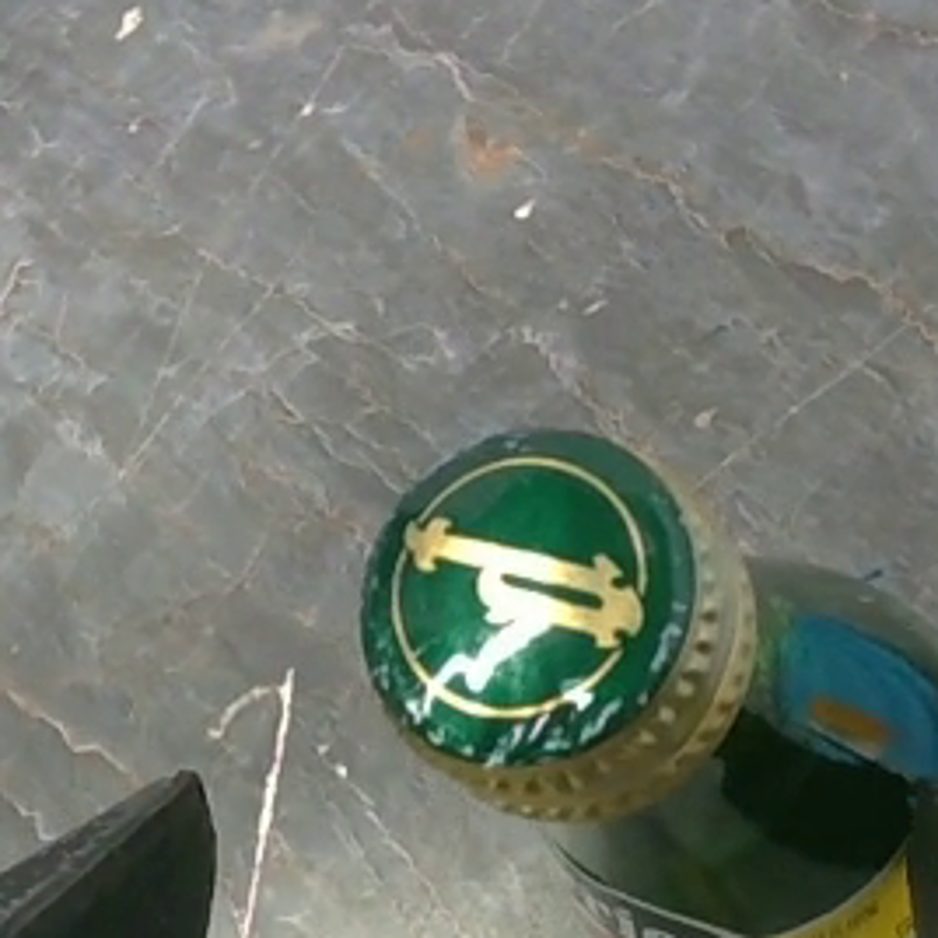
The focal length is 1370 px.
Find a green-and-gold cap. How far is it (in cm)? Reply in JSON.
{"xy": [558, 624], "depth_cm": 9.3}
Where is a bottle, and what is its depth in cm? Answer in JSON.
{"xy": [722, 729], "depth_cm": 10.2}
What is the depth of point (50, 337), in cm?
36.1
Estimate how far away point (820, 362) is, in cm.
29.2
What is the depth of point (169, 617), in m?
0.328
